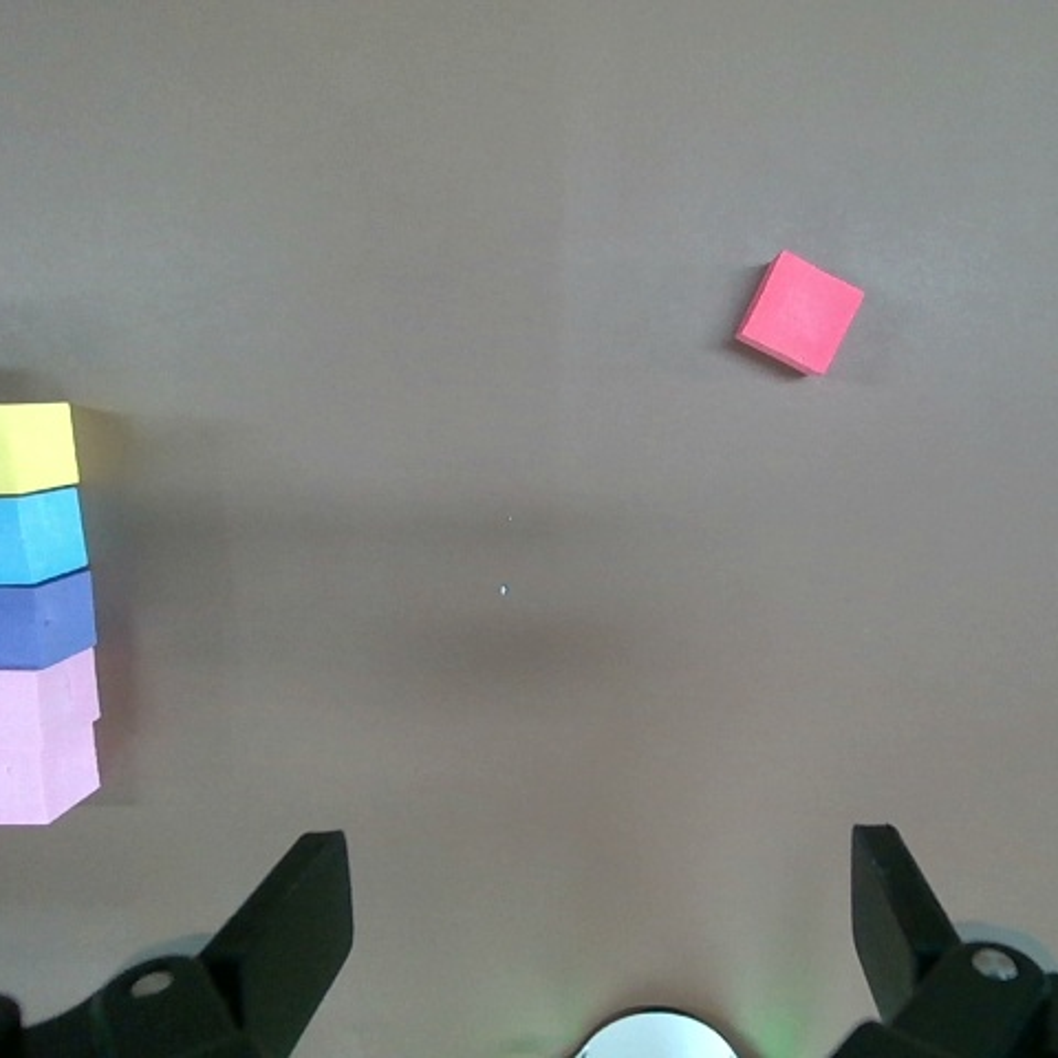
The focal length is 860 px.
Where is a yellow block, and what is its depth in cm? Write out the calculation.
Position in the image: (7, 450)
Edge pixels: (13, 404), (13, 494)
Span in pixels = 494 − 404 = 90 px
Real span ≈ 6.1 cm
Distance = focal length × real span ÷ span in pixels = 860 × 6.1 ÷ 90 = 58.3 cm
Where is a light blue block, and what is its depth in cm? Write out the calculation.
Position in the image: (3, 538)
Edge pixels: (11, 497), (19, 585)
Span in pixels = √((19 − 11)² + (585 − 497)²) = 88 px
Real span ≈ 6.1 cm
Distance = focal length × real span ÷ span in pixels = 860 × 6.1 ÷ 88 = 59.6 cm
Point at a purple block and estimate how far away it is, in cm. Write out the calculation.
Position in the image: (38, 627)
Edge pixels: (21, 586), (30, 669)
Span in pixels = √((30 − 21)² + (669 − 586)²) = 83 px
Real span ≈ 6.0 cm
Distance = focal length × real span ÷ span in pixels = 860 × 6.0 ÷ 83 = 62.2 cm
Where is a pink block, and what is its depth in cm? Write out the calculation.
Position in the image: (801, 309)
Edge pixels: (778, 357), (821, 270)
Span in pixels = √((821 − 778)² + (357 − 270)²) = 97 px
Real span ≈ 6.1 cm
Distance = focal length × real span ÷ span in pixels = 860 × 6.1 ÷ 97 = 54.1 cm
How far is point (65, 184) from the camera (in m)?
0.59
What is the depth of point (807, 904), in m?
0.69
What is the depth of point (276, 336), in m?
0.61
